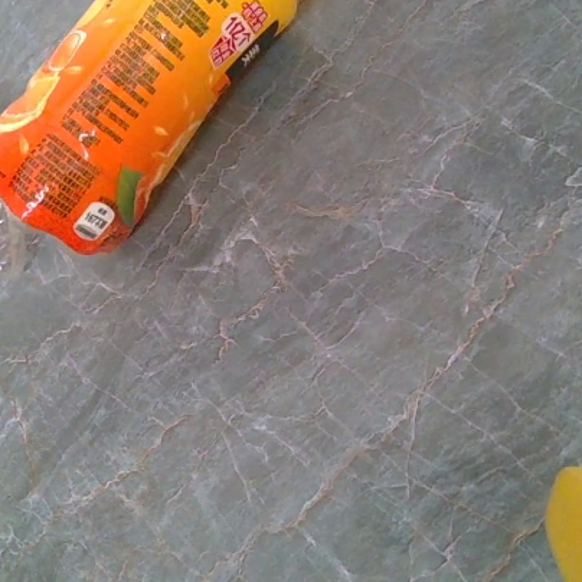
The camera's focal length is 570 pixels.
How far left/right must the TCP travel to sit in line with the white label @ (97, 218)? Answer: 6 cm left
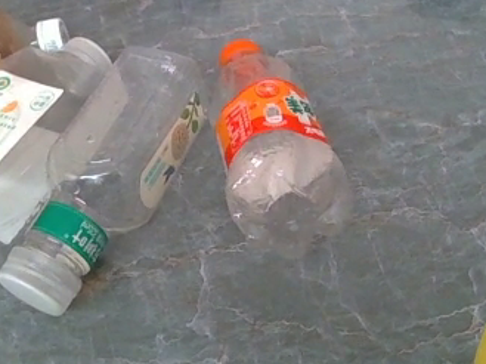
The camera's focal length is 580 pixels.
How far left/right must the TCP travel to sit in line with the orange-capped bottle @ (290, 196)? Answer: 5 cm right
